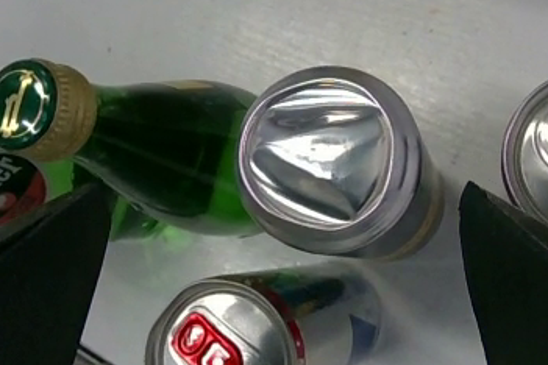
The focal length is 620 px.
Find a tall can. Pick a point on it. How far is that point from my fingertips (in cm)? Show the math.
Where the fingertips would meet: at (281, 202), depth ≈ 14.9 cm
Tall can: at (341, 180), depth ≈ 17.2 cm
Forward = object depth − fingertip depth = 17.2 − 14.9 = 2.3 cm
Right of the fingertips ≈ 1.6 cm
Down from the fingertips ≈ -0.3 cm
Total distance = √(forward² + right² + down²) = √(2.3² + 1.6² + (-0.3)²) = 2.8 cm
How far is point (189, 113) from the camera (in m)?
0.217
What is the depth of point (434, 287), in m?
0.300
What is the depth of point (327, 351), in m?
0.211
